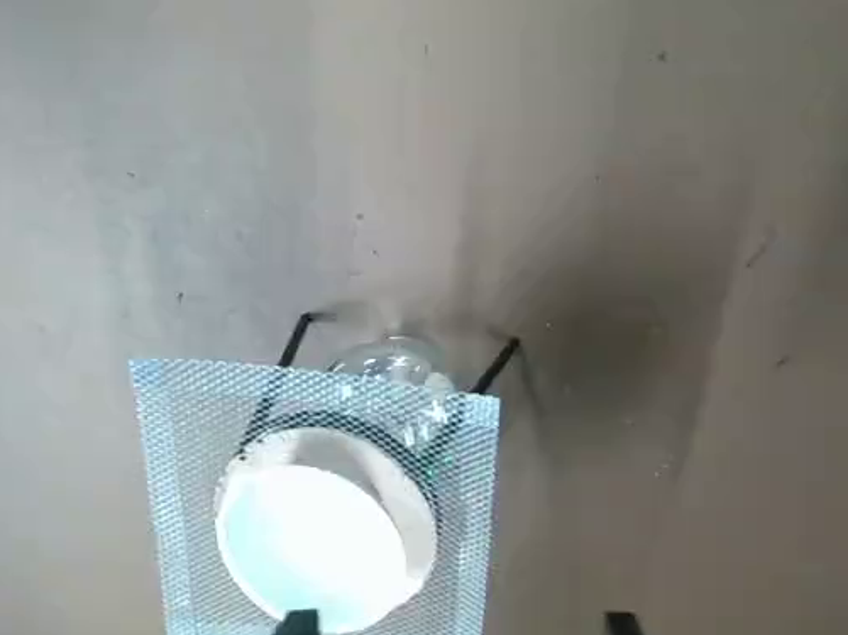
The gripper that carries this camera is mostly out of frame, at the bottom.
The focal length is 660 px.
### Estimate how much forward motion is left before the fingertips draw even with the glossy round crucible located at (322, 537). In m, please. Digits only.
0.071

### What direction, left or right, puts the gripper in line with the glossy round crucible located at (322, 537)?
left

